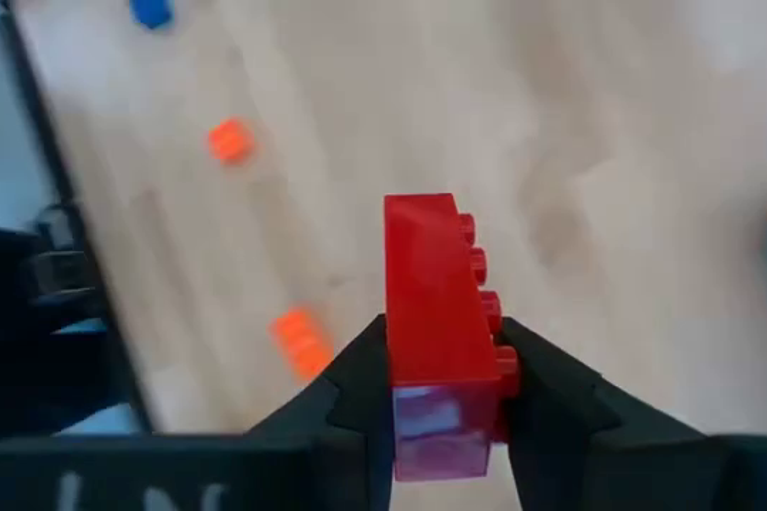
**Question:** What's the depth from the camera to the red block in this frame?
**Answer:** I'd say 7.9 centimetres.

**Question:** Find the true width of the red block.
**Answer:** Best guess: 1.9 centimetres.

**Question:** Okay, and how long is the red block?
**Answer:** Estimated 6.8 centimetres.

